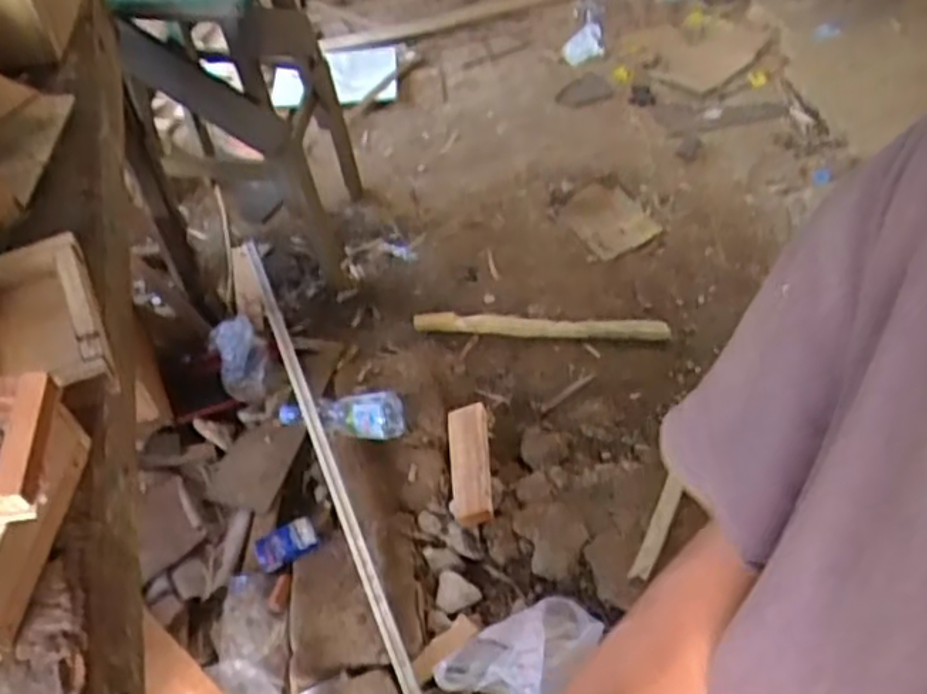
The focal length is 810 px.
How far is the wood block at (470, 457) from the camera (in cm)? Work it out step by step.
Edge pixels: (464, 406), (472, 526)
Physical size ≈ 20.8 cm
Size in the image = √((472 − 464)² + (526 − 406)²) = 120 px
Depth = focal length × physical size ÷ size in the image = 810 × 20.8 ÷ 120 = 140.4 cm
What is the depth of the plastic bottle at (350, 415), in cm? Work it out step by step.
Edge pixels: (280, 423), (404, 409)
Physical size ≈ 22.7 cm
Size in the image = √((404 − 280)² + (423 − 409)²) = 125 px
Depth = focal length × physical size ÷ size in the image = 810 × 22.7 ÷ 125 = 147.1 cm
